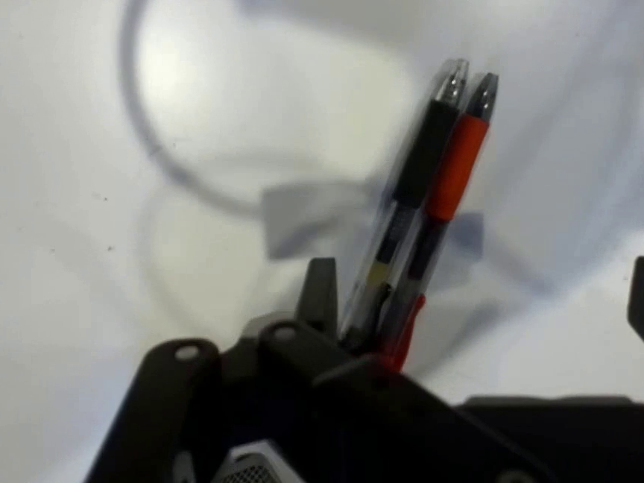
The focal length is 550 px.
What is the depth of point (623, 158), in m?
0.221
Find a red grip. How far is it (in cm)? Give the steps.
Location: (471, 127)
Endpoints: (437, 218), (475, 117)
Size in the image = sqrt((475 - 437)^2 + (218 - 117)^2) = 108 px
Real size ≈ 3.9 cm
Depth = focal length * real size / size in the image = 550 * 3.9 / 108 = 19.9 cm
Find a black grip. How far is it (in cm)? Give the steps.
Location: (428, 146)
Endpoints: (404, 205), (445, 104)
Size in the image = sqrt((445 - 404)^2 + (205 - 104)^2) = 109 px
Real size ≈ 3.9 cm
Depth = focal length * real size / size in the image = 550 * 3.9 / 109 = 19.7 cm
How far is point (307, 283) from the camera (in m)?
0.140
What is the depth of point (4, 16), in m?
0.170
